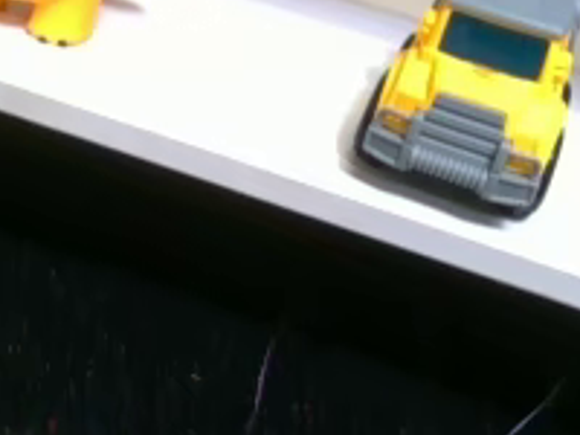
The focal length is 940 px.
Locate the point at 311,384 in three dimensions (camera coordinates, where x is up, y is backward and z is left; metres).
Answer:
(-0.065, -0.366, -0.008)

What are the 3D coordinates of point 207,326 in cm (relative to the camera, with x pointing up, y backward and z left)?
(-4.5, -38.0, 3.4)

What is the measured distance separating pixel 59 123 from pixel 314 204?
0.298 ft

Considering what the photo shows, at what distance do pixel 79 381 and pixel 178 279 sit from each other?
8.1 centimetres

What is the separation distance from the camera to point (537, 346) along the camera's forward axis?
42.8 centimetres

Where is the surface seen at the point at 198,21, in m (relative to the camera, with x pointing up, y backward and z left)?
(0.082, -0.400, 0.039)

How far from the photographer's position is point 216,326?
382 millimetres

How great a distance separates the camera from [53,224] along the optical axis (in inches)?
16.30

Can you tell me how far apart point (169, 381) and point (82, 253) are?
85 mm

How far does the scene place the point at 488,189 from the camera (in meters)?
0.295

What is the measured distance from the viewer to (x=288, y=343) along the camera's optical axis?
1.262ft

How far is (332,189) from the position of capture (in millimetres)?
302

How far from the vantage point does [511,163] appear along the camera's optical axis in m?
0.293

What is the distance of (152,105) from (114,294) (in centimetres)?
9.6

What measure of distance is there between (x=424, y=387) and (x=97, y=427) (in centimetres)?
13.9

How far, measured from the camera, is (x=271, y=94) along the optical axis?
1.158 ft

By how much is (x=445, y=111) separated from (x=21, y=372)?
17.2 cm

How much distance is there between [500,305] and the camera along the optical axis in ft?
1.478
